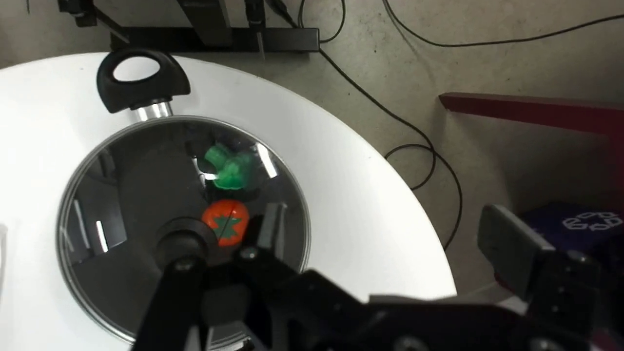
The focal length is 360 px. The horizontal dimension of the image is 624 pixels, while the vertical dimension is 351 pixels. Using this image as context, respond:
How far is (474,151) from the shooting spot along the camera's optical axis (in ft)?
4.398

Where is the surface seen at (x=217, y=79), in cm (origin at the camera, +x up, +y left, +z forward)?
(12.1, 11.8, 44.9)

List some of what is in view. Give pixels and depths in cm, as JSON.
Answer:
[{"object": "green toy", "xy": [231, 170], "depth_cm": 44.1}, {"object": "tomato", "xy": [219, 214], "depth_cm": 44.4}]

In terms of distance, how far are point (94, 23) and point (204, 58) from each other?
0.753m

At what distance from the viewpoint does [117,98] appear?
0.339 metres

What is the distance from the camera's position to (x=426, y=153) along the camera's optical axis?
4.312 ft

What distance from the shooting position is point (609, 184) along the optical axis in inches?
57.52

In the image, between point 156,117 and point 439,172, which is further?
point 439,172

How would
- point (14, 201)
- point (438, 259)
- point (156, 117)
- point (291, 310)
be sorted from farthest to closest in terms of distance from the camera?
point (438, 259)
point (14, 201)
point (156, 117)
point (291, 310)

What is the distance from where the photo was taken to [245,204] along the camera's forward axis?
45.7cm

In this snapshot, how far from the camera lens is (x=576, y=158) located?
4.648ft

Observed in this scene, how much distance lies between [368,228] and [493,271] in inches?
46.65

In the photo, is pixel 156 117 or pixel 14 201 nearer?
pixel 156 117

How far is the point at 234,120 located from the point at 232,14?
2.691ft

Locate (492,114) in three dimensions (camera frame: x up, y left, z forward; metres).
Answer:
(0.178, -0.532, 1.050)

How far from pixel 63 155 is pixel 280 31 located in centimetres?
81.9

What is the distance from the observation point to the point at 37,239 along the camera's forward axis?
0.443 meters

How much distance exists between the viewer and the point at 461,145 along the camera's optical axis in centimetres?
132.9
